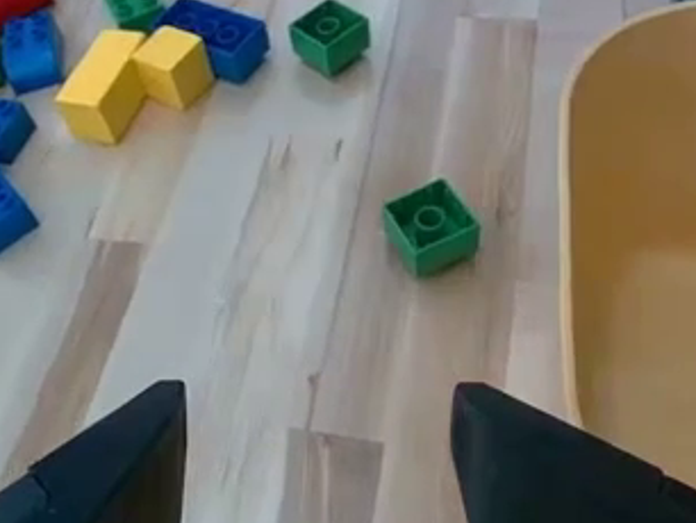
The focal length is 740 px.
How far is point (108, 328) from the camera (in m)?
0.348
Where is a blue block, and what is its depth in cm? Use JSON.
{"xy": [235, 35], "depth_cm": 41.6}
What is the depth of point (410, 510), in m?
0.277
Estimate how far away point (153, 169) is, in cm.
39.9
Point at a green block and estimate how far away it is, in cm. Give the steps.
Position in the image: (433, 228)
Endpoints: (415, 192), (449, 264)
Span in the image = √((449 − 415)² + (264 − 192)²) = 80 px
Actual span ≈ 3.6 cm
Distance from the camera = focal length × actual span ÷ span in the image = 740 × 3.6 ÷ 80 = 33.3 cm
